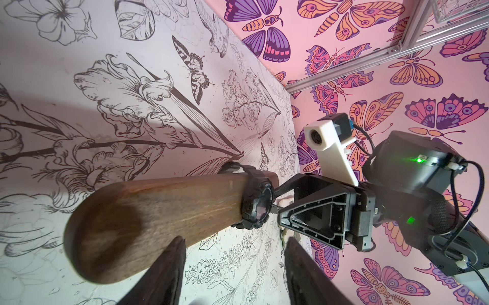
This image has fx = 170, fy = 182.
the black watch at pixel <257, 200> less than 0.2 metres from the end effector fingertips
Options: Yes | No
Yes
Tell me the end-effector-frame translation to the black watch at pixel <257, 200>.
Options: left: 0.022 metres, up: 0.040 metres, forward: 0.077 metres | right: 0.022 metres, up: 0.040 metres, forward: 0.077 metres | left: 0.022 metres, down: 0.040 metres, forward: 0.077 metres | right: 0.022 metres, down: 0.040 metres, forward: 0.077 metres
right: 0.022 metres, down: 0.040 metres, forward: 0.077 metres
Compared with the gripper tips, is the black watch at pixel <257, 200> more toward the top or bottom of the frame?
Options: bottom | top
top
